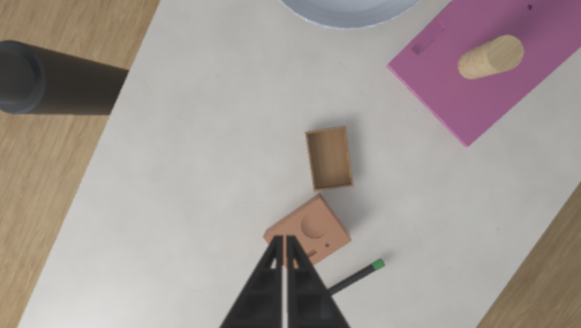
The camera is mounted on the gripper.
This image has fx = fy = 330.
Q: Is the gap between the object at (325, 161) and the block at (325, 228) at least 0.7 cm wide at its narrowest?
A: no
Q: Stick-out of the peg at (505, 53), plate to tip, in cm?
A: around 6.4 cm
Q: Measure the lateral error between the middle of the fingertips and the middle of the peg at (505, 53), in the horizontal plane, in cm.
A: around 20.9 cm
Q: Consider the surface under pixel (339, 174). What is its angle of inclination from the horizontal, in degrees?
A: around 0 deg
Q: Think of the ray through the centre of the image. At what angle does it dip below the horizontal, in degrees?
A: around 81 deg
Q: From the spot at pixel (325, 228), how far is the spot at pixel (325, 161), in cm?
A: around 7.9 cm
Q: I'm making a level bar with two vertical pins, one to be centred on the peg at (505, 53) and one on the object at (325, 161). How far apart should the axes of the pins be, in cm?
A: around 18.7 cm
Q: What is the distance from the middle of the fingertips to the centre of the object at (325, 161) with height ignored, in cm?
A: around 2.6 cm
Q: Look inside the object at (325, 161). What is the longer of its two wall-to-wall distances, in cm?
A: around 6.7 cm
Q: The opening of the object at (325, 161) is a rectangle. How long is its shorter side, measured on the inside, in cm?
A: around 4.3 cm
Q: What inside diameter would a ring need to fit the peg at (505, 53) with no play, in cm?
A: around 3.1 cm
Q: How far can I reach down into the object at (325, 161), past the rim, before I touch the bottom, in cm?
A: around 1.0 cm
